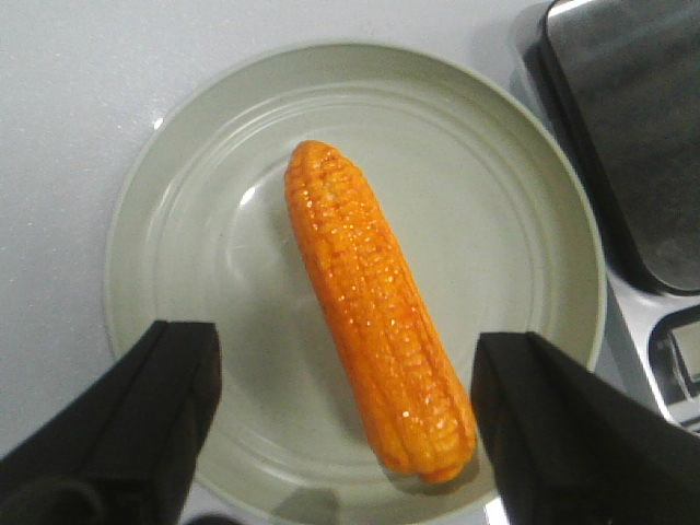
The spot at (160, 174) — depth in inches? Reply in plain English.
Looks like 8.8 in.
The spot at (15, 51) — depth in inches? Reply in plain English.
Looks like 10.1 in.
The spot at (547, 353) — depth in inches? Reply in plain English.
Looks like 3.8 in.
The spot at (136, 20) — depth in inches? Reply in plain English.
Looks like 10.4 in.
